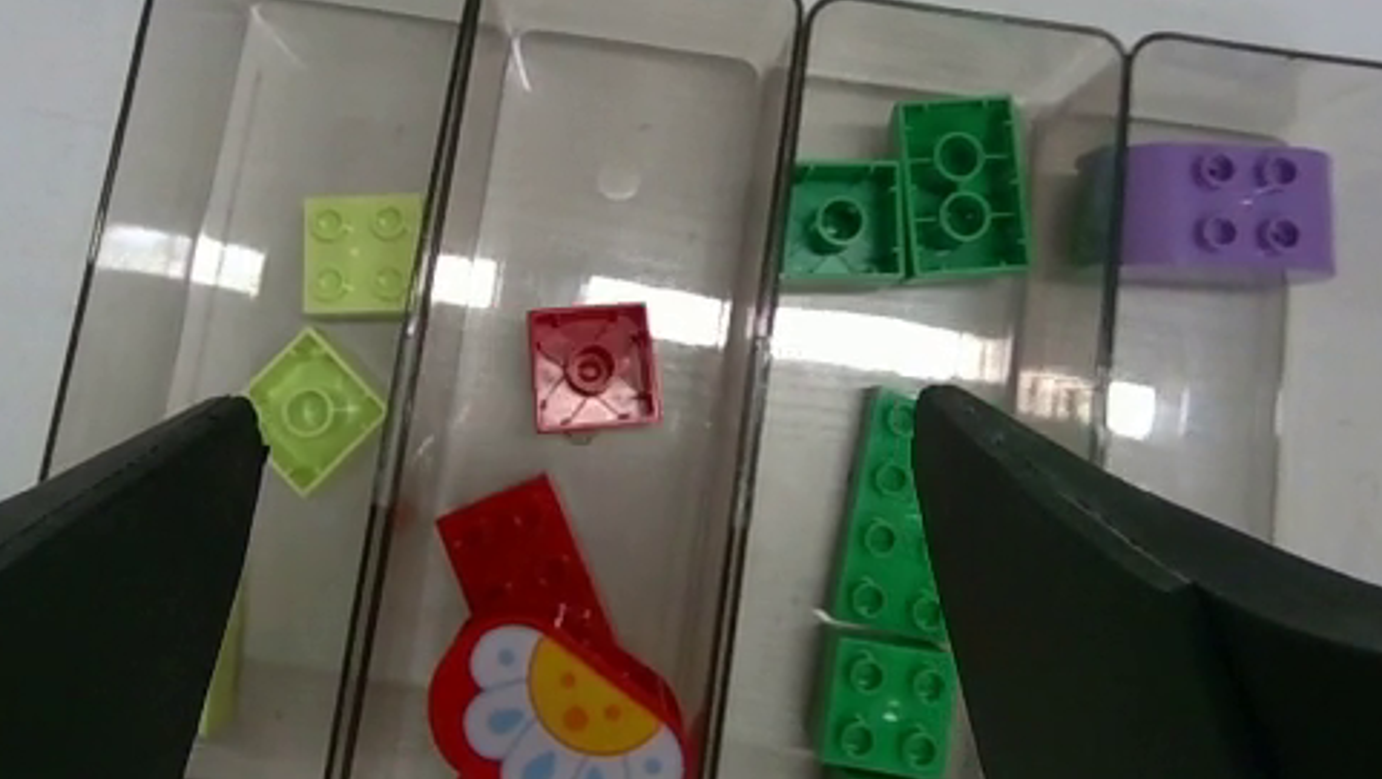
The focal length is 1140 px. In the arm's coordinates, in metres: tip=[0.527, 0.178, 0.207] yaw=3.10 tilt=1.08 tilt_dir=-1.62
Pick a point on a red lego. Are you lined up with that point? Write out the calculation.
Red lego: pixel (596, 355)
Where the gripper would land if lowered vertically: (597, 467)
Gap right in the image: about 0.000 m
Gap up in the image: about 0.030 m
Image right, in the arm's axes = (cos(yaw), sin(yaw)) = (cos(3.10), sin(3.10)) = (-0.999, 0.042)
Image up, in the arm's axes = (-sin(yaw), cos(yaw)) = (-0.042, -0.999)
Move = gap right * image right + gap up * image up = 0.000 * (-0.999, 0.042) + 0.030 * (-0.042, -0.999) = (-0.001, -0.030) m
Goal = tip + move = (0.527, 0.178) + (-0.001, -0.030) = (0.526, 0.148) m
Length of the move = sqrt((-0.001)^2 + (-0.030)^2) = 0.030 m
Lined up (within 0.02 m)? 0.030 >= 0.02, so no
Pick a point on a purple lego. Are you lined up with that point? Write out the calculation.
Purple lego: pixel (1213, 211)
Where the gripper would land if lowered vertically: (597, 467)
Gap right in the image: about 0.157 m
Gap up in the image: about 0.061 m
Image right, in the arm's axes = (cos(yaw), sin(yaw)) = (cos(3.10), sin(3.10)) = (-0.999, 0.042)
Image up, in the arm's axes = (-sin(yaw), cos(yaw)) = (-0.042, -0.999)
Move = gap right * image right + gap up * image up = 0.157 * (-0.999, 0.042) + 0.061 * (-0.042, -0.999) = (-0.159, -0.054) m
Goal = tip + move = (0.527, 0.178) + (-0.159, -0.054) = (0.368, 0.124) m
Length of the move = sqrt((-0.159)^2 + (-0.054)^2) = 0.168 m
Lined up (within 0.02 m)? 0.168 >= 0.02, so no
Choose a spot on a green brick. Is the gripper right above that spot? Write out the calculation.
Green brick: pixel (958, 145)
Where the gripper would land if lowered vertically: (597, 467)
Gap right in the image: about 0.099 m
Gap up in the image: about 0.084 m
Image right, in the arm's axes = (cos(yaw), sin(yaw)) = (cos(3.10), sin(3.10)) = (-0.999, 0.042)
Image up, in the arm's axes = (-sin(yaw), cos(yaw)) = (-0.042, -0.999)
Move = gap right * image right + gap up * image up = 0.099 * (-0.999, 0.042) + 0.084 * (-0.042, -0.999) = (-0.102, -0.080) m
Goal = tip + move = (0.527, 0.178) + (-0.102, -0.080) = (0.425, 0.098) m
Length of the move = sqrt((-0.102)^2 + (-0.080)^2) = 0.130 m
Lined up (within 0.02 m)? 0.130 >= 0.02, so no
